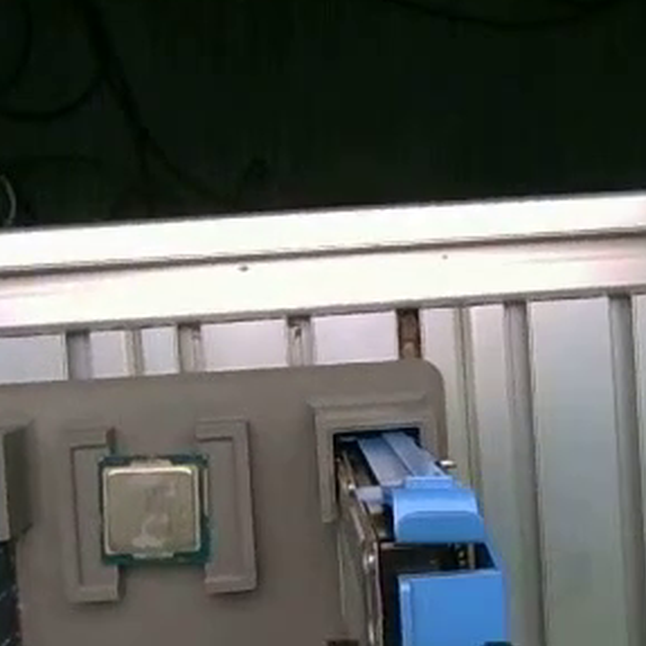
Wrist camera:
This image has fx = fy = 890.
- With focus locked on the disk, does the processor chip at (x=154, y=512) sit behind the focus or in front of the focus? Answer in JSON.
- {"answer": "behind the focus"}
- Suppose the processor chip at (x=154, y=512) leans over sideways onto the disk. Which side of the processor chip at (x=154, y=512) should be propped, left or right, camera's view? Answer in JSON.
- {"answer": "right"}
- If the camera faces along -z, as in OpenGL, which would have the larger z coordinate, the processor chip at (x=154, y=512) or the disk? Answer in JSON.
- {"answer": "the disk"}
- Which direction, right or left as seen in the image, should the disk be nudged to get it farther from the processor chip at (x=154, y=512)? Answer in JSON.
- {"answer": "right"}
